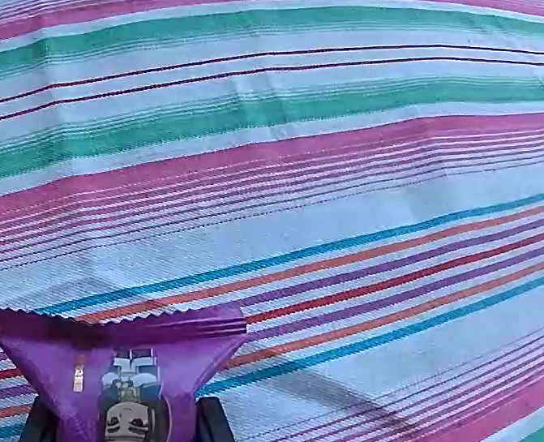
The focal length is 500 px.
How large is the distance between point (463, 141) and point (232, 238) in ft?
0.35

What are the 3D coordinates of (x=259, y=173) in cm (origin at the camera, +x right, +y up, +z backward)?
(-0.4, 1.5, -16.1)

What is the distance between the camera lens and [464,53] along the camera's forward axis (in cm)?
22.0

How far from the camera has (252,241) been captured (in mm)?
150

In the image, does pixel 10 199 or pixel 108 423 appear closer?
pixel 108 423

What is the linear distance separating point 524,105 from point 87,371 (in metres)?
0.22

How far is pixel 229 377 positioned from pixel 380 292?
0.06m

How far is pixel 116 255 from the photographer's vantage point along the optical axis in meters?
0.14

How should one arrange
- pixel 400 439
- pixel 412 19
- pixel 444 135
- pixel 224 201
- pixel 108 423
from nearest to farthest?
pixel 108 423, pixel 400 439, pixel 224 201, pixel 444 135, pixel 412 19

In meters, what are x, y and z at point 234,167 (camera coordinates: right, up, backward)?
(-0.012, 0.017, -0.160)

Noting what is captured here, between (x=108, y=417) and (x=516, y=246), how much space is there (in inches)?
6.18

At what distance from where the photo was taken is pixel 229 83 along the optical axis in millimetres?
176

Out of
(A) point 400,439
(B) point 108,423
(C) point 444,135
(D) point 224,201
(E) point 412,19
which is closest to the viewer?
(B) point 108,423

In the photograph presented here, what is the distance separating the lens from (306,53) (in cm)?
19.2

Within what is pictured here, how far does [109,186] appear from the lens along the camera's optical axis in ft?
0.48

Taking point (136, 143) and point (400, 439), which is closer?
point (400, 439)

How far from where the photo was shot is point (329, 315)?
14.5cm

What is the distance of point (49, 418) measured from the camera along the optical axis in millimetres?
92

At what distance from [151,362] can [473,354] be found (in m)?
0.11

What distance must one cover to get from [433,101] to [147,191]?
12.4 centimetres

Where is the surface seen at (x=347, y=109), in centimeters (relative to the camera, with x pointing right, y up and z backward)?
(3.0, 4.1, -18.3)

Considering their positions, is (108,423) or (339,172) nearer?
(108,423)

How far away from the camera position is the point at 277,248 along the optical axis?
151 mm
